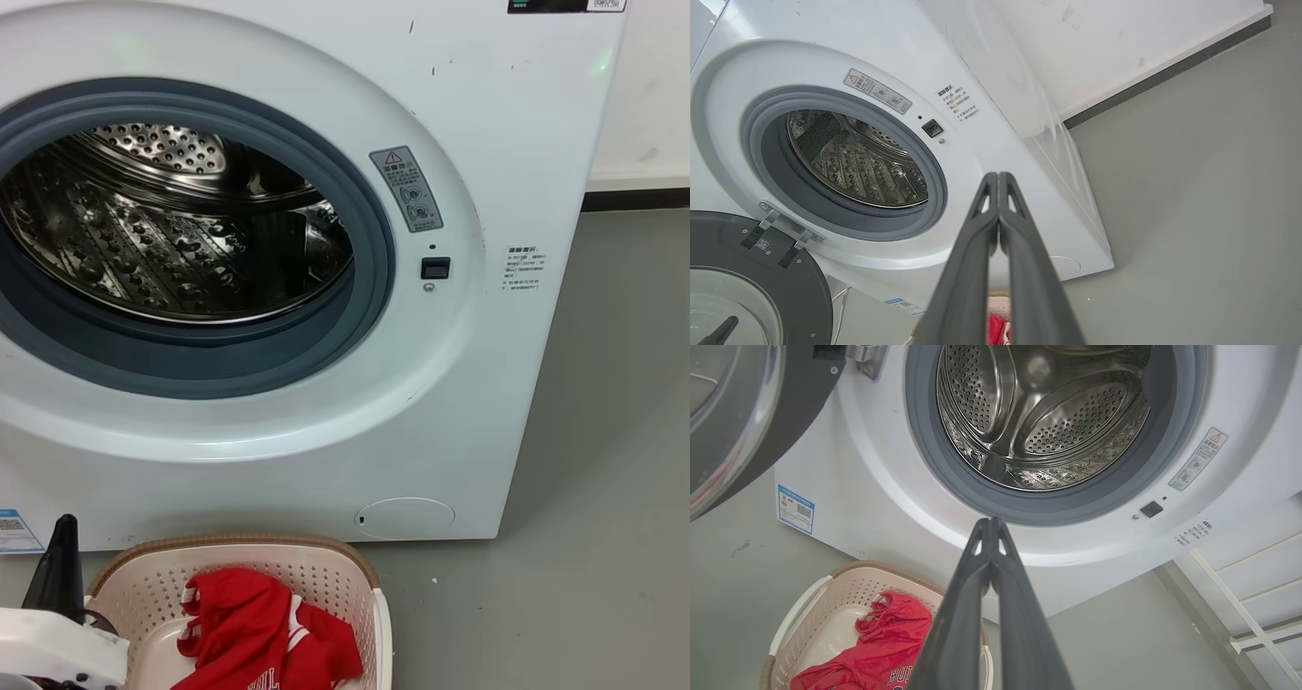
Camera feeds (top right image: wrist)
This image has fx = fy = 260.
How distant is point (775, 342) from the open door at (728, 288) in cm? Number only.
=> 13.5
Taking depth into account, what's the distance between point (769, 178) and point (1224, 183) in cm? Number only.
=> 90.5
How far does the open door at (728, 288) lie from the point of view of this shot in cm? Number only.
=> 42.7
